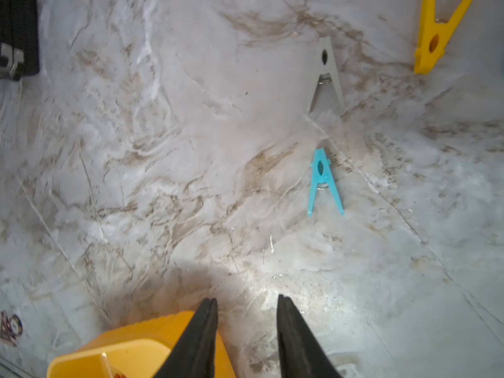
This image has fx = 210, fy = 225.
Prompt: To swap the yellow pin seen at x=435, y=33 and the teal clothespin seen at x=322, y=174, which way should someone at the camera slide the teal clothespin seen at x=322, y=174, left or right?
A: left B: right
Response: B

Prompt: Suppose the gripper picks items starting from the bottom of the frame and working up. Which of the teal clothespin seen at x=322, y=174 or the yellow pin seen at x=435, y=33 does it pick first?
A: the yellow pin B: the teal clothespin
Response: B

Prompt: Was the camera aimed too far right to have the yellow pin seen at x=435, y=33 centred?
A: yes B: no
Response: B

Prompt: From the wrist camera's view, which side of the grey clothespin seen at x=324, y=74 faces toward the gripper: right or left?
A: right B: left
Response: B

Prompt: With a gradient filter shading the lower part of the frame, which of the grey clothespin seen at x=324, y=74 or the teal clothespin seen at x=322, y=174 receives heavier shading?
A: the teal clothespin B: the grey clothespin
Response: A

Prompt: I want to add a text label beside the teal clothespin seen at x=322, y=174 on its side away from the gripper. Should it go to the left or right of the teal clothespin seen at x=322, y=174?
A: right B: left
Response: A

